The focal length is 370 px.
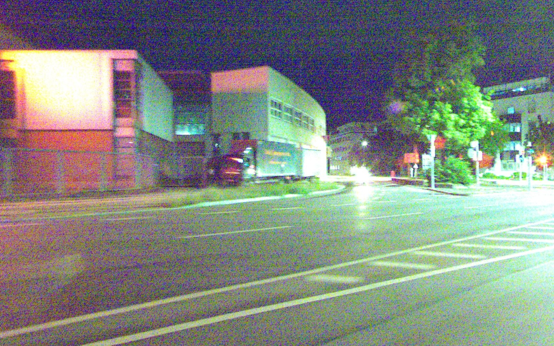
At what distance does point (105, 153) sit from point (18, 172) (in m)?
6.08

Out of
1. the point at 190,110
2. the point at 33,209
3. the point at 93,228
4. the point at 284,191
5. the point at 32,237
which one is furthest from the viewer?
the point at 190,110

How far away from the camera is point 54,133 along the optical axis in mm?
25555

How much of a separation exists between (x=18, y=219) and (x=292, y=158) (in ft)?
90.2

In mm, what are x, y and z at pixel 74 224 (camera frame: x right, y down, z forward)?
(-4974, 1211, 8890)

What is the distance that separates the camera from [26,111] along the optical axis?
995 inches

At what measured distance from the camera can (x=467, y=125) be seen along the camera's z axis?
31.7 meters

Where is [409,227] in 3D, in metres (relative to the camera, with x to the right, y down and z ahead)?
(3.34, 1.32, 9.47)

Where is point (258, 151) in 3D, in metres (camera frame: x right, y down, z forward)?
(-1.53, -1.66, 29.53)

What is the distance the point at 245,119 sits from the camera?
3806 cm

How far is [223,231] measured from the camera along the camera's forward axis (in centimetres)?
835

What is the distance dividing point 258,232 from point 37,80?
2492 cm

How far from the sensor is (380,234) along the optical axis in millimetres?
8271

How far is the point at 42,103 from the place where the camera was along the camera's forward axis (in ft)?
83.4

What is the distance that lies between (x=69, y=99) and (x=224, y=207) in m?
18.8

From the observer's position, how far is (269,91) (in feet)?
124

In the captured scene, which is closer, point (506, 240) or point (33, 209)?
point (506, 240)

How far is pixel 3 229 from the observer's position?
310 inches

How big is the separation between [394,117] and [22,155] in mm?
31060

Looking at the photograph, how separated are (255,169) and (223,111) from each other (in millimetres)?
12089

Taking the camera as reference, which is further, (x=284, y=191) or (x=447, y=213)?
(x=284, y=191)

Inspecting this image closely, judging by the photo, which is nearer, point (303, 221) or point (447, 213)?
point (303, 221)

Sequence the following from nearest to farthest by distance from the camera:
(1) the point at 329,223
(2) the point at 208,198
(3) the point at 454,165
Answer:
(1) the point at 329,223
(2) the point at 208,198
(3) the point at 454,165
